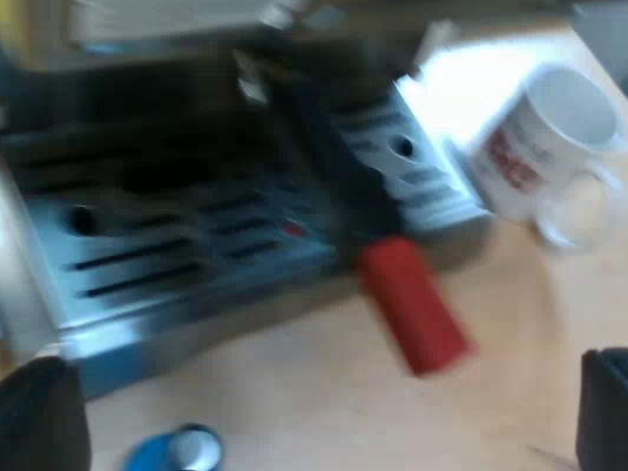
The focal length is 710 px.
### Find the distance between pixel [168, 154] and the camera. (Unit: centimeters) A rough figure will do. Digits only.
41

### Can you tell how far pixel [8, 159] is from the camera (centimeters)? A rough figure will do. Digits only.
37

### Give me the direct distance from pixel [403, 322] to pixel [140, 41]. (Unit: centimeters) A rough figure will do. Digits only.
12

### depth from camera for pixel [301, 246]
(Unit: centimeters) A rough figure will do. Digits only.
41

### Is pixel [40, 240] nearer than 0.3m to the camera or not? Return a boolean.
False

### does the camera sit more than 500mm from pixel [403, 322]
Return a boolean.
False

